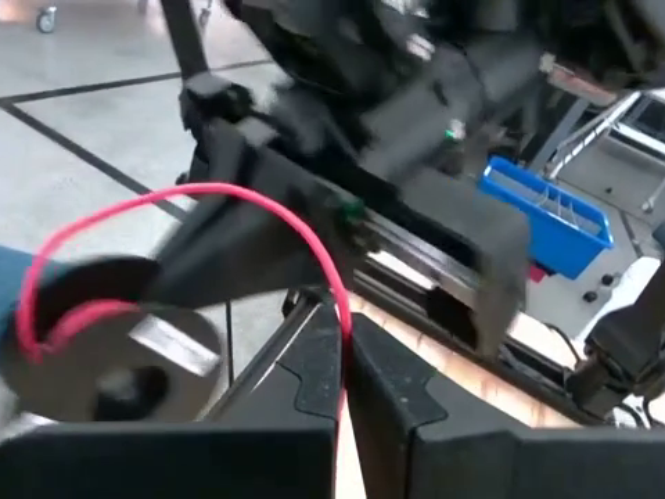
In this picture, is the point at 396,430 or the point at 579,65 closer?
the point at 396,430

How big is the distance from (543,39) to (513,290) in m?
0.132

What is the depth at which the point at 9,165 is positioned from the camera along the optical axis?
1.687 metres

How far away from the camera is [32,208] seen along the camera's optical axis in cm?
155.9

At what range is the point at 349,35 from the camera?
0.144 meters

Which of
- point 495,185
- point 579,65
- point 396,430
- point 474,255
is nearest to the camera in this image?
point 396,430

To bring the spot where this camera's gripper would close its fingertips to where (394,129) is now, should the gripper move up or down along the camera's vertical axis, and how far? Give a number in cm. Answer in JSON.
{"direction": "up", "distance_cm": 6.2}

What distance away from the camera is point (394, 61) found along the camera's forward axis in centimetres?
15.5

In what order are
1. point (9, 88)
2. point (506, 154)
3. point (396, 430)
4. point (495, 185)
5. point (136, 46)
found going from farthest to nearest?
point (136, 46), point (506, 154), point (9, 88), point (495, 185), point (396, 430)

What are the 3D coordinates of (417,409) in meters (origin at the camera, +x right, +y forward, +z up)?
(0.012, 0.062, -0.022)

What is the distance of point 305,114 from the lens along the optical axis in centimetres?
16.4

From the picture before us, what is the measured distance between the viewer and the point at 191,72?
518 millimetres

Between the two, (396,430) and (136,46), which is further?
(136,46)

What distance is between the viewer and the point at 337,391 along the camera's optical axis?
0.067 meters

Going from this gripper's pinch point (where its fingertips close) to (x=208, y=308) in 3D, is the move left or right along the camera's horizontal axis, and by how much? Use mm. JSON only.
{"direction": "left", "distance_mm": 49}

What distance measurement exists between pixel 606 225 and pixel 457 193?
86.45 inches

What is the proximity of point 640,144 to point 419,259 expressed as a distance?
513.5 centimetres

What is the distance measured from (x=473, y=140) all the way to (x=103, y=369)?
166 millimetres

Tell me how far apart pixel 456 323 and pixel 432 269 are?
0.073ft

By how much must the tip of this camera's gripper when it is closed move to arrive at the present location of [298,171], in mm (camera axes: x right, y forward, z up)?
(-14, 38, 45)

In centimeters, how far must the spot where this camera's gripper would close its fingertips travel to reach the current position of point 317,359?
3.3

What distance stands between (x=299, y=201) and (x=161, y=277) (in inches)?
2.18

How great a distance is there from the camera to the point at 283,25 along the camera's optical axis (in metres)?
0.147

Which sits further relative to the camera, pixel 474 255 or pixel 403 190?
pixel 403 190

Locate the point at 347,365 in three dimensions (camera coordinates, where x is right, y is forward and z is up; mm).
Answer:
(3, 88, -23)

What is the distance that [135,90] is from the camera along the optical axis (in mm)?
2603

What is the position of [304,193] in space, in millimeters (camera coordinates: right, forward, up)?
(-10, 147, 18)
